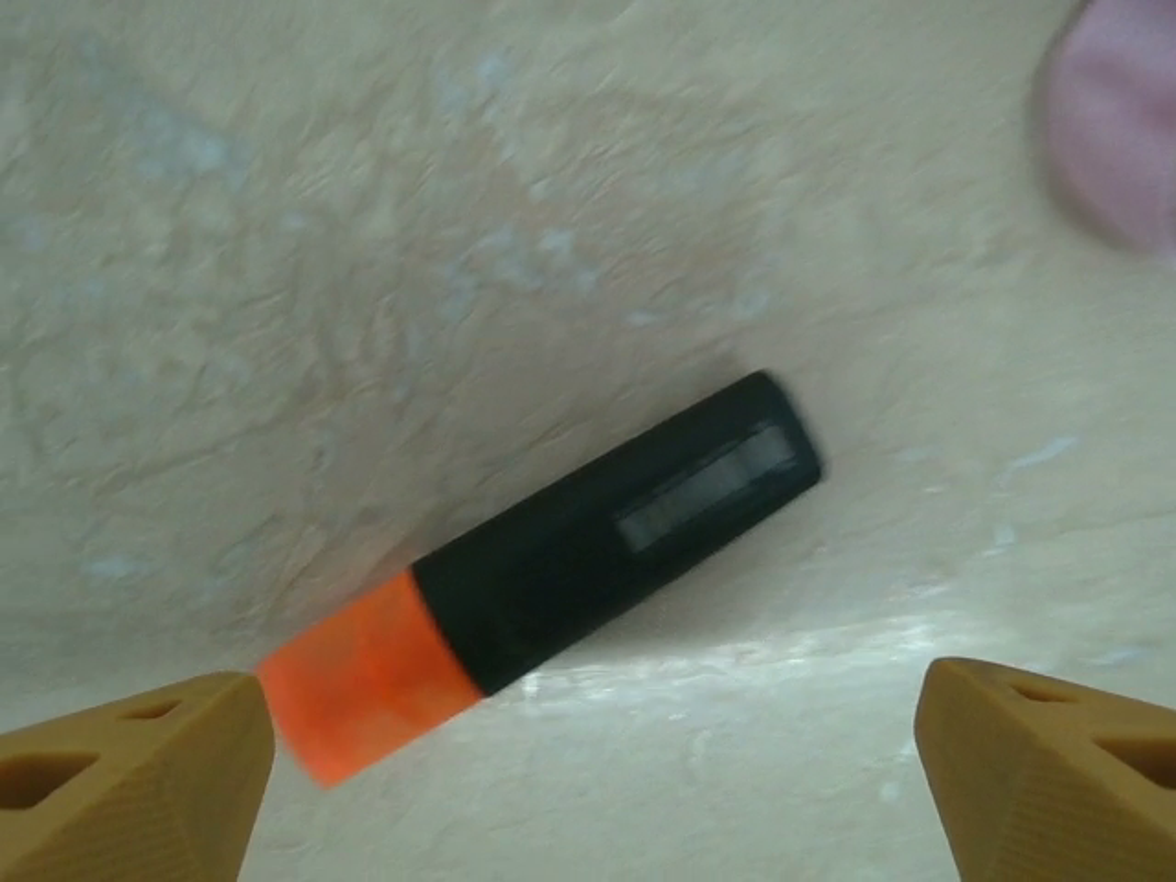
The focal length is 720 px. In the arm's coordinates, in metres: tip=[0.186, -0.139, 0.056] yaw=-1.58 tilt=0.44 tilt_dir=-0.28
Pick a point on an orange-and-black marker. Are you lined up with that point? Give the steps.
Orange-and-black marker: pixel (552, 570)
Going straight down, the gripper lands at: (576, 642)
Gap right in the image ~ -0.004 m
Gap up in the image ~ 0.012 m
Image right, in the arm's axes = (cos(yaw), sin(yaw)) = (cos(-1.58), sin(-1.58)) = (-0.009, -1.000)
Image up, in the arm's axes = (-sin(yaw), cos(yaw)) = (1.000, -0.009)
Move = gap right * image right + gap up * image up = -0.004 * (-0.009, -1.000) + 0.012 * (1.000, -0.009) = (0.012, 0.004) m
Goal = tip + move = (0.186, -0.139) + (0.012, 0.004) = (0.198, -0.135) m
Length of the move = sqrt(0.012**2 + 0.004**2) = 0.013 m
Lined up (within 0.02 m)? 0.013 < 0.02, so yes
